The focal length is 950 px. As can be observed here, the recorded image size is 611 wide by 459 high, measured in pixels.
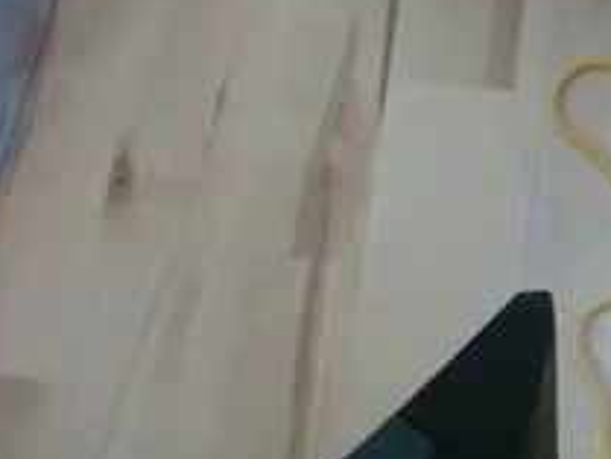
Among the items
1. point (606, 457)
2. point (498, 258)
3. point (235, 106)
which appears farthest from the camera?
point (235, 106)

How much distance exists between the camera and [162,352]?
1.049 feet

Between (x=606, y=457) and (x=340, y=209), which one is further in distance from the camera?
(x=340, y=209)

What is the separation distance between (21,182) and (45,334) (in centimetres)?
5.2

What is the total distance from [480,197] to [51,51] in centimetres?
15.9

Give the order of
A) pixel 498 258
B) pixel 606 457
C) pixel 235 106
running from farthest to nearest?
pixel 235 106 → pixel 498 258 → pixel 606 457

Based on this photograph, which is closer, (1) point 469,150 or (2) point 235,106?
(1) point 469,150

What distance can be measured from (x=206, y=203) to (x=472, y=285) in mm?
92

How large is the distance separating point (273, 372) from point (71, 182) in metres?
0.095

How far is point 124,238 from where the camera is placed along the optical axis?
33.2cm

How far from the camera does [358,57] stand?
1.081 ft

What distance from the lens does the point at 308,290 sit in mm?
314

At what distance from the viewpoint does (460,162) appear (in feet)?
1.025

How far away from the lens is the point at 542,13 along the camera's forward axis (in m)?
0.318

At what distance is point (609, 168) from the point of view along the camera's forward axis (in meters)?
0.300

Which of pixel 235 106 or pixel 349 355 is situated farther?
pixel 235 106

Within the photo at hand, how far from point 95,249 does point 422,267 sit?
0.351 ft

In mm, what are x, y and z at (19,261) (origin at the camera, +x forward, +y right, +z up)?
(338, -89, -10)

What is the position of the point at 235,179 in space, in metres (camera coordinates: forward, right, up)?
(0.328, -0.021, 0.017)

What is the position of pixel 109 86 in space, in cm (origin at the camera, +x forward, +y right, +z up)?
(34.6, -6.4, 5.0)

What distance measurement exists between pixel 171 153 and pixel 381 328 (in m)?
0.093

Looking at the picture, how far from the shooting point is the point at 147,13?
351 mm

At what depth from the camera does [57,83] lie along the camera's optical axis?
35.1 centimetres
